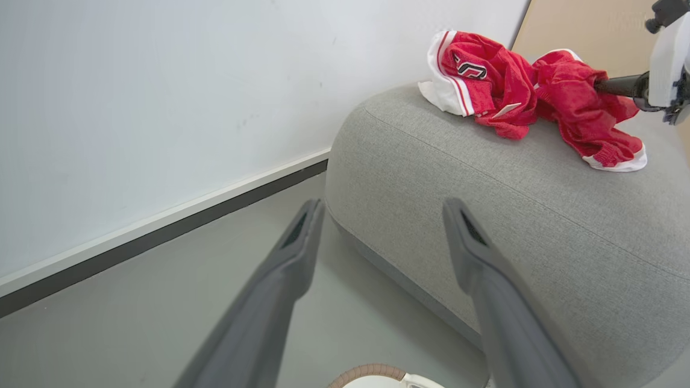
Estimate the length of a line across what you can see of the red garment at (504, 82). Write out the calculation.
Real size ~ 27.5 cm
Endpoints: (427, 56), (619, 121)
Size in pixels = sqrt((619 - 427)**2 + (121 - 56)**2) = 203 px
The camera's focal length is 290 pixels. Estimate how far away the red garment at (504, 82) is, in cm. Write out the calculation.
Depth = focal length * real size / size in pixels = 290 * 27.5 / 203 = 39.3 cm
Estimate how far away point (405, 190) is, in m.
0.43
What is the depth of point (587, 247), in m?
0.33
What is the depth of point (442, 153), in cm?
40.9
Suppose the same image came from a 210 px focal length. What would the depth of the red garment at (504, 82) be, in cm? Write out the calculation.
Depth = focal length * real size / size in pixels = 210 * 27.5 / 203 = 28.4 cm
